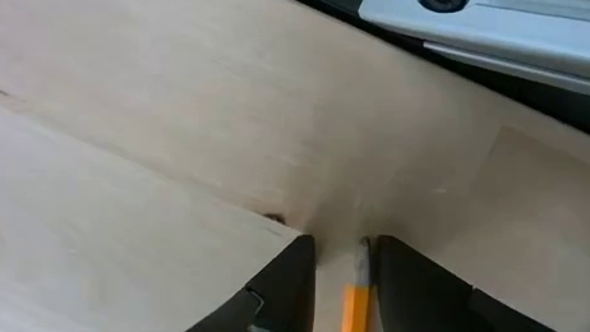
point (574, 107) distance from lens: 3.9 inches
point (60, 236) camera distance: 4.3 inches
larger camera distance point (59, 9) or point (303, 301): Point (59, 9)
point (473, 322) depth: 2.4 inches
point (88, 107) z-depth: 4.1 inches
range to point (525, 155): 4.0 inches
